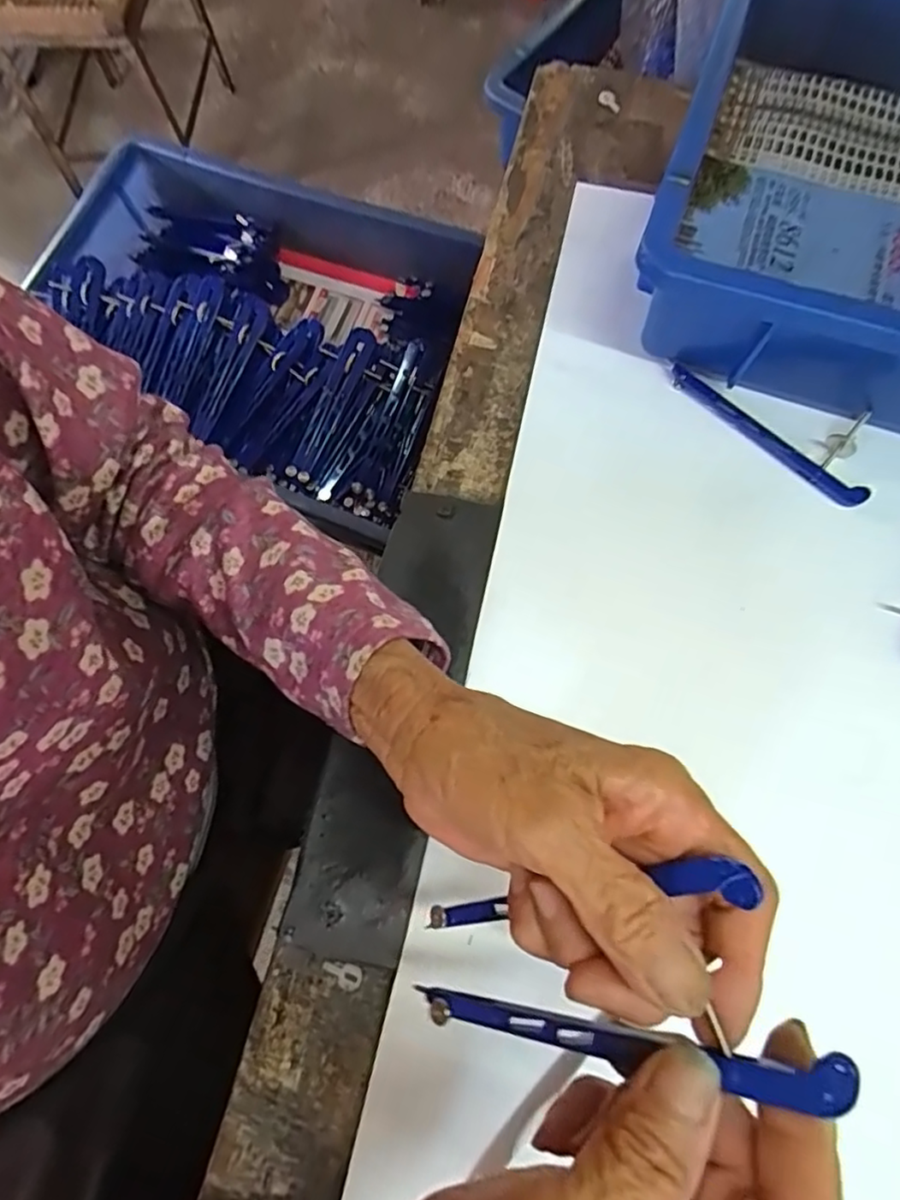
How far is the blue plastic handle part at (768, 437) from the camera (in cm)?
34.4
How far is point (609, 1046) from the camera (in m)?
0.174
